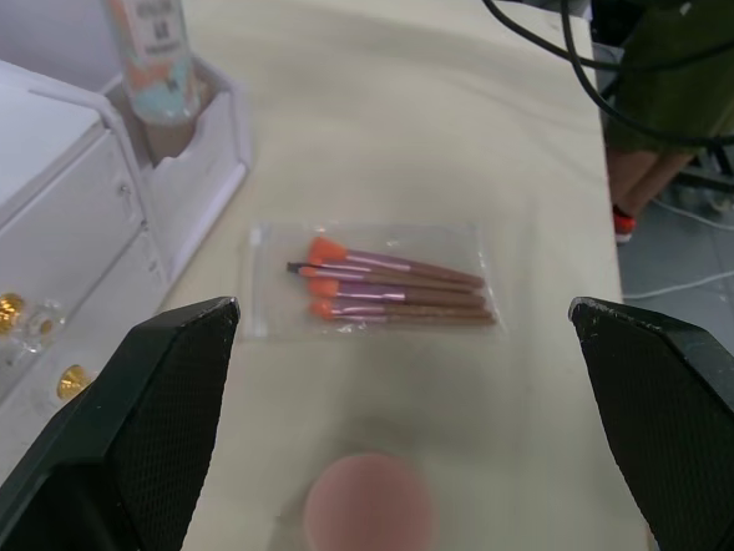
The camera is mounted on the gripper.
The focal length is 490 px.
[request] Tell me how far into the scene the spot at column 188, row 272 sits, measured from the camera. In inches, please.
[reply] 11.7 inches
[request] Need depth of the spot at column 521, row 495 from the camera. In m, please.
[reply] 0.227 metres
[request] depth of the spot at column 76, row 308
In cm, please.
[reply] 18.6 centimetres
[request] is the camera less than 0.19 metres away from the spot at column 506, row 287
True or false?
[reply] false
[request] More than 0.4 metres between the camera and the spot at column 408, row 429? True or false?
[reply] false
